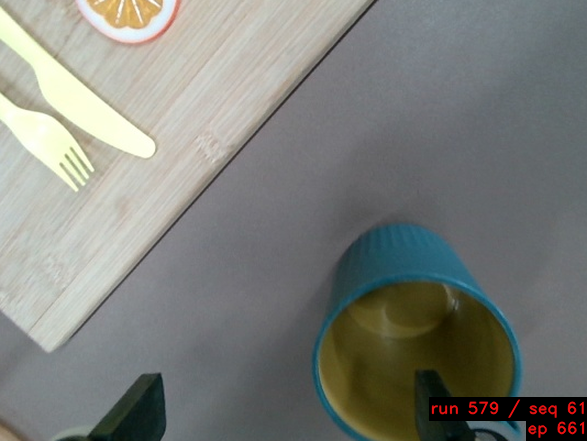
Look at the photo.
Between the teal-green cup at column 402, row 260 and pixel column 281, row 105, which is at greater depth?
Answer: Pixel column 281, row 105
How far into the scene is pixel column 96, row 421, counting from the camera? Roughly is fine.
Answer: ~32cm
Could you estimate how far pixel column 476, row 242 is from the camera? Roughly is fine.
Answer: ~24cm
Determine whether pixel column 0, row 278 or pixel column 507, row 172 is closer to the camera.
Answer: Pixel column 507, row 172
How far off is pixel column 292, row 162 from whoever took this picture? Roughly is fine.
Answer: ~25cm
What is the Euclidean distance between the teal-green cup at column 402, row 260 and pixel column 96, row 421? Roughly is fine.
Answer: ~28cm
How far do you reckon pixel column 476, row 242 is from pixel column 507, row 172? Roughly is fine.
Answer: ~4cm
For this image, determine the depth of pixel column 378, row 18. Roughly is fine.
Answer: ~23cm
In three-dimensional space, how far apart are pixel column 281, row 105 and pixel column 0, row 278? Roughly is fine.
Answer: ~22cm
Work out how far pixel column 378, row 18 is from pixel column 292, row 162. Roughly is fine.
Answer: ~9cm
